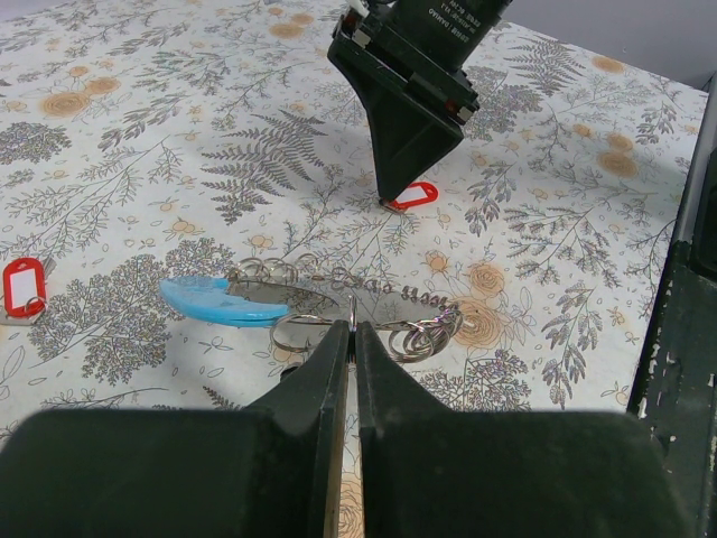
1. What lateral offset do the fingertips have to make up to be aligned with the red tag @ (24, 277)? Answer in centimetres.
Approximately 21.5 cm to the left.
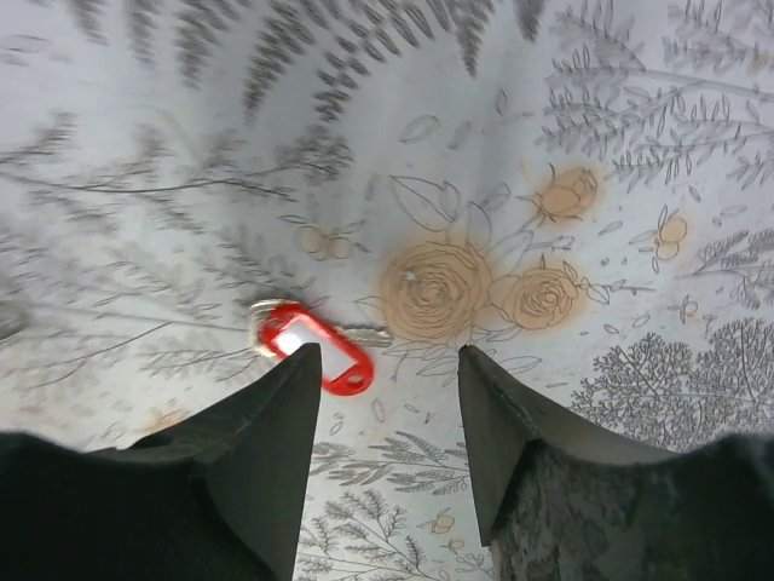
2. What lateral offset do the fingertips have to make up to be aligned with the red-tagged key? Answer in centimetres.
Approximately 3.7 cm to the left.
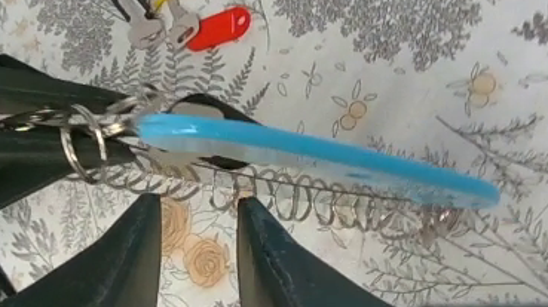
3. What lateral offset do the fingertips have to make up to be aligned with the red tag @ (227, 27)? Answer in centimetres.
Approximately 1.7 cm to the right.
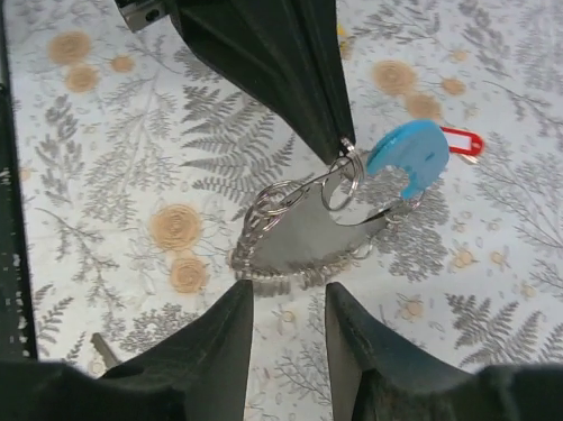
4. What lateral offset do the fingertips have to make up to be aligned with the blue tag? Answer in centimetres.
Approximately 5.8 cm to the right.
